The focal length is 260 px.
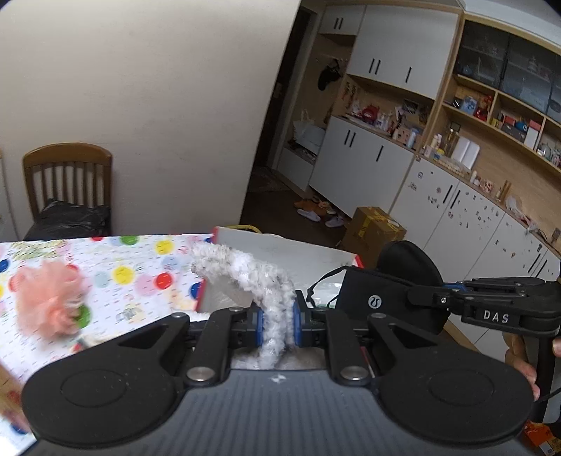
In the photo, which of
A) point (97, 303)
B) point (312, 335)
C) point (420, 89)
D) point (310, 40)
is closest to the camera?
point (312, 335)

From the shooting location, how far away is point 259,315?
0.10m

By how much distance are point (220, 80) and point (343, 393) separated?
3.974 feet

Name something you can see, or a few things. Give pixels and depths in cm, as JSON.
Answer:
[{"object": "fluffy grey-white cloth", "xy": [252, 274], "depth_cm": 12.5}]

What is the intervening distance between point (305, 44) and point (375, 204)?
6.595 ft

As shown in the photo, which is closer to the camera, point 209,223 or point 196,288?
point 196,288

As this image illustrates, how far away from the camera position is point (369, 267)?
6.162ft

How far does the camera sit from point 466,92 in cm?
142.6

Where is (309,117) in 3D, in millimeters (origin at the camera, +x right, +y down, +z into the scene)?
(366, -1356, 2847)

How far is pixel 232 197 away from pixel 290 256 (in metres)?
0.99

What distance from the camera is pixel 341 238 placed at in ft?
7.64

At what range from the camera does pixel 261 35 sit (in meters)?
0.94

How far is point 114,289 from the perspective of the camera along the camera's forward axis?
38.8cm

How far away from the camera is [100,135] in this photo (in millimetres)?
848

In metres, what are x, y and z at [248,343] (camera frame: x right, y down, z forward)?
(-0.011, 0.041, 0.092)

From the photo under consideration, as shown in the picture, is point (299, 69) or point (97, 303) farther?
point (299, 69)

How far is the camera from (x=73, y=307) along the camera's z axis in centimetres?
29.5

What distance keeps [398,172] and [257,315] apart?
206.5 centimetres
